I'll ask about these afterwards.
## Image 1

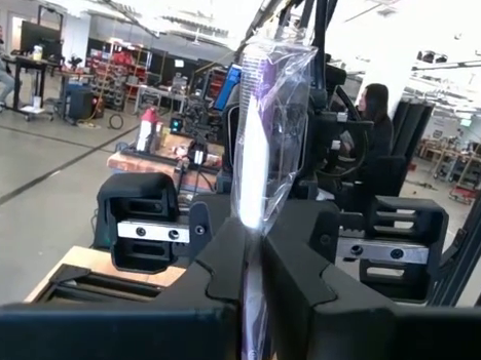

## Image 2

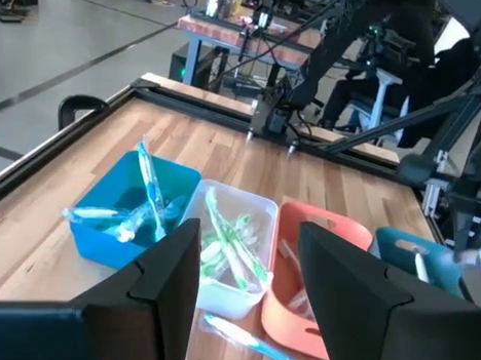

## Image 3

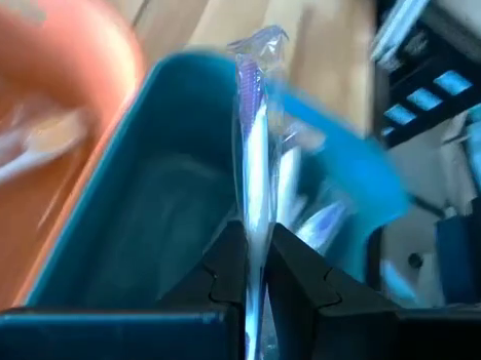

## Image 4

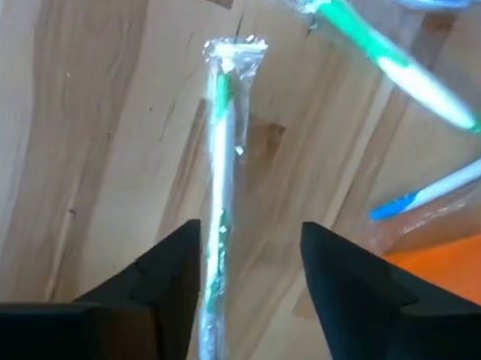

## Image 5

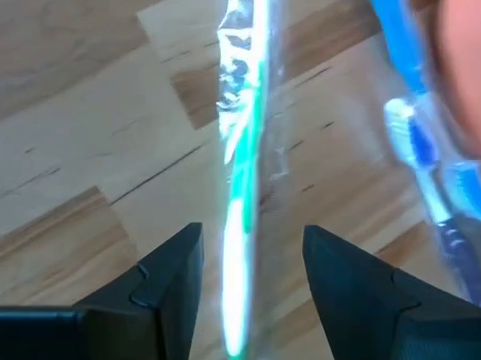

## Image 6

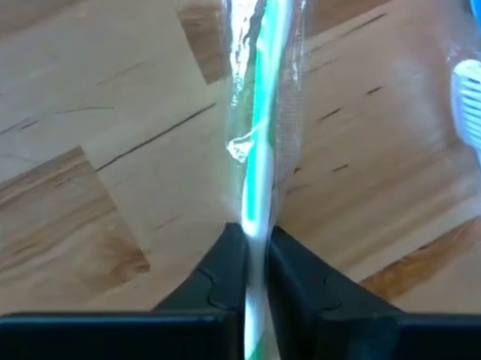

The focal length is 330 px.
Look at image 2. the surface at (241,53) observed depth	6 feet
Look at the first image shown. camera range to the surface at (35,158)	12 feet
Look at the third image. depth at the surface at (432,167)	6 feet
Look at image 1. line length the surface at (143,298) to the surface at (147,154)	4 feet
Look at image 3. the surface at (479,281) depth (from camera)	3 feet
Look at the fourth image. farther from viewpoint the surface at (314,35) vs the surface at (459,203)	the surface at (459,203)
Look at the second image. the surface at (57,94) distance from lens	8 feet
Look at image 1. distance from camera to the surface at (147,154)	6 feet
